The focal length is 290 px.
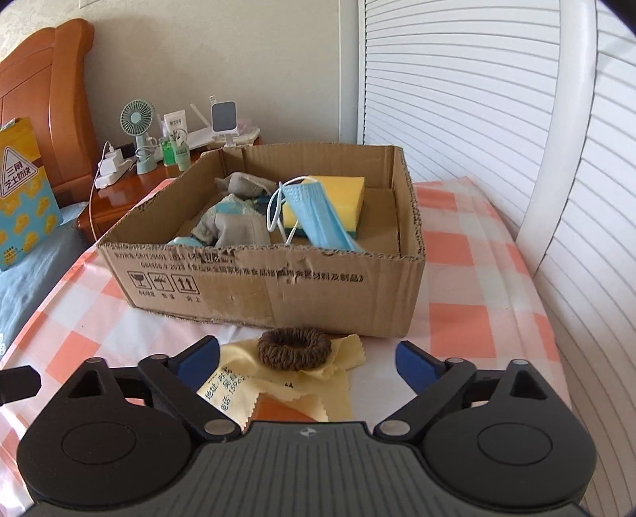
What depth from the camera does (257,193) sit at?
322 mm

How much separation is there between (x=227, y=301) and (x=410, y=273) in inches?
5.05

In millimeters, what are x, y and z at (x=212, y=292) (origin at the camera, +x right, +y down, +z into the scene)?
(-69, 14, 206)

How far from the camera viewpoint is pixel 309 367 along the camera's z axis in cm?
18.0

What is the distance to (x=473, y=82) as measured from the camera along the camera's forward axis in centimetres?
35.1

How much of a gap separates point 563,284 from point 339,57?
899mm

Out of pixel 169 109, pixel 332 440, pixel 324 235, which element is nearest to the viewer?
pixel 332 440

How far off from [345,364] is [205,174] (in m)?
0.297

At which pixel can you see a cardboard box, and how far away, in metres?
(278,290), 0.193 metres

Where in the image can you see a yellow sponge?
(338, 195)

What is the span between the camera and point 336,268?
172mm

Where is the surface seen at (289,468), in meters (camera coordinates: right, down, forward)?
(-0.003, 0.035, 0.045)

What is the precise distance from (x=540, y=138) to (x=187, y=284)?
1.408 ft

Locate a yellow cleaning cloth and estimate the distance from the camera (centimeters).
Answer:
[278, 382], 17.2 centimeters

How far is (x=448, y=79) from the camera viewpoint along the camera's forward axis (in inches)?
16.07

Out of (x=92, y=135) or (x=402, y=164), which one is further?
(x=92, y=135)

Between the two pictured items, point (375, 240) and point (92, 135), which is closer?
point (375, 240)

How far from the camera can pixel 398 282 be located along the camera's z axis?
6.72 inches

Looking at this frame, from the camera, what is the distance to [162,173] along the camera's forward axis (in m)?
0.676

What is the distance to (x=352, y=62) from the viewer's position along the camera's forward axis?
0.767 m

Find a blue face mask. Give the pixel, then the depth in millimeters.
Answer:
(318,215), 188 millimeters

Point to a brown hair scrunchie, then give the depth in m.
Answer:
(294,348), 0.186 m
